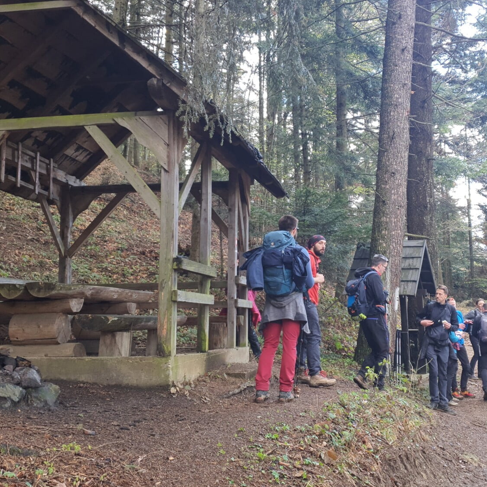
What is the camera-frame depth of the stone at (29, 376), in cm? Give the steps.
Edge pixels: (13, 372), (38, 372)
Actual span across the view ≈ 25.9 cm
Span in the image = 38 - 13 = 25 px
Focal length ≈ 550 px
Distance from the camera = focal length * actual span / span in the image = 550 * 25.9 / 25 = 569.8 cm
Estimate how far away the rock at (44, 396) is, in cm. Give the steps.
Edge pixels: (25, 394), (59, 394)
Actual span across the view ≈ 35.0 cm
Span in the image = 59 - 25 = 34 px
Distance from the camera = focal length * actual span / span in the image = 550 * 35.0 / 34 = 566.2 cm
